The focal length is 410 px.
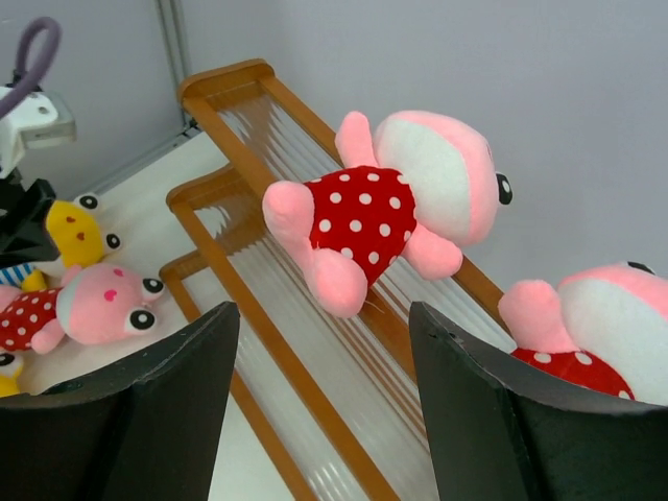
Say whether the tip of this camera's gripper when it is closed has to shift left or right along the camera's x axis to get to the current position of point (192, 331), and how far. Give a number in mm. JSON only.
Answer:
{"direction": "left", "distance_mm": 34}

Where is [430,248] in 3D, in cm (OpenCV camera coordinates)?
(6.3, -0.3, 26.8)

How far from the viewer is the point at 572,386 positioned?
0.255 ft

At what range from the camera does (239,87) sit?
43.6cm

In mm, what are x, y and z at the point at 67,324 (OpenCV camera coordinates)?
(-317, 83, 481)

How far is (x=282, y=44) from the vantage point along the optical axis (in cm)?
60.8

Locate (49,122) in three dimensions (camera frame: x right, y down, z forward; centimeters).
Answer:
(-21.6, -10.0, 30.7)

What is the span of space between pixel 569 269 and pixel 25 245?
0.64 metres

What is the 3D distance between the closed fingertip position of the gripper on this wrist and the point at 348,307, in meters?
0.09

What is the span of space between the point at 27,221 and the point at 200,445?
0.34m

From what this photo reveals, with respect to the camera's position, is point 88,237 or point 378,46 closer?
point 378,46

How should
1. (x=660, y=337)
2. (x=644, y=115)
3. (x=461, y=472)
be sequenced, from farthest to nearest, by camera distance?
(x=644, y=115), (x=660, y=337), (x=461, y=472)

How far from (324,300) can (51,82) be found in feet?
2.06

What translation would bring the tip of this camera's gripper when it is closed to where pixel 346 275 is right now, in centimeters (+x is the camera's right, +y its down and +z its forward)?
(1.1, -0.8, 8.8)

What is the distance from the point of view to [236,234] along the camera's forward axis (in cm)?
62.8

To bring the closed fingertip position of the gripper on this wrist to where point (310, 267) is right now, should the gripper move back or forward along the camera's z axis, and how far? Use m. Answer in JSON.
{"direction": "forward", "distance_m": 0.103}

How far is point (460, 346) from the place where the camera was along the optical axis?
101 mm

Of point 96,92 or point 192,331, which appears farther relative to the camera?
point 96,92

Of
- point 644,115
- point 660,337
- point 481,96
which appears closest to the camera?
point 660,337

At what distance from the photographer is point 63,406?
0.179 feet

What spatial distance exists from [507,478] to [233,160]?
13.61 inches

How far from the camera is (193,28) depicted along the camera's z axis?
0.70 m

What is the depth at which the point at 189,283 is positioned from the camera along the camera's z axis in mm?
611

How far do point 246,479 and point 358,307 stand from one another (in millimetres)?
346

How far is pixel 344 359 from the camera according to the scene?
1.872ft

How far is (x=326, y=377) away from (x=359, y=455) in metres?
0.20
